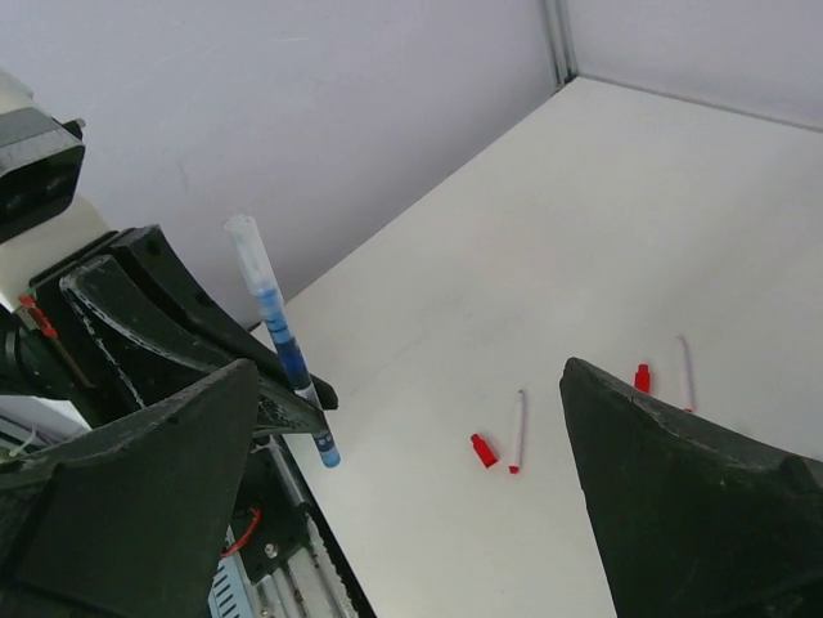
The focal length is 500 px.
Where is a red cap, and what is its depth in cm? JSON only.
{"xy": [481, 447], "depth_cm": 48.4}
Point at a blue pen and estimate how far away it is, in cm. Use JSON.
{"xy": [252, 258], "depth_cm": 19.5}
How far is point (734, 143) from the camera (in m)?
0.61
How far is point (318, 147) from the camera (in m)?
0.73
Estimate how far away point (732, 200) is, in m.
0.56
